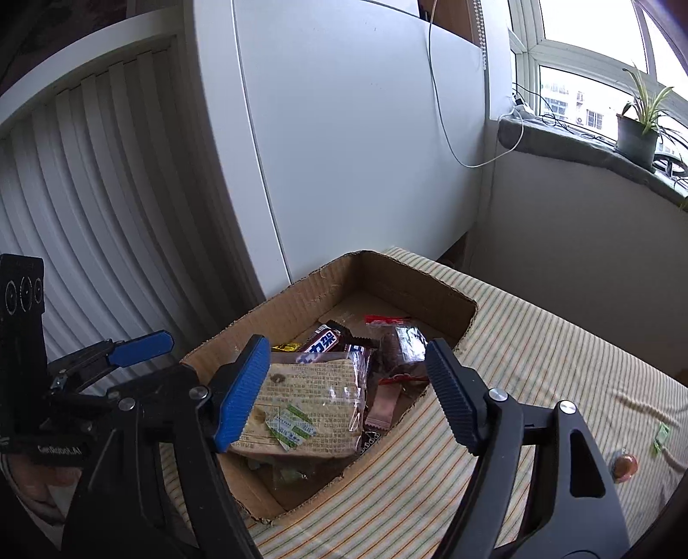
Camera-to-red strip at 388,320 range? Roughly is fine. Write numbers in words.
twenty-six centimetres
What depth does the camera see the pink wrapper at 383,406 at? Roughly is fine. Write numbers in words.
twenty-two centimetres
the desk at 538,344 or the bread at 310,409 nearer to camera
the bread
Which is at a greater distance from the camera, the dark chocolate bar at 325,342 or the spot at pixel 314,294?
the spot at pixel 314,294
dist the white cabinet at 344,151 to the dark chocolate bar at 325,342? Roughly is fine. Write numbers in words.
twenty-two centimetres
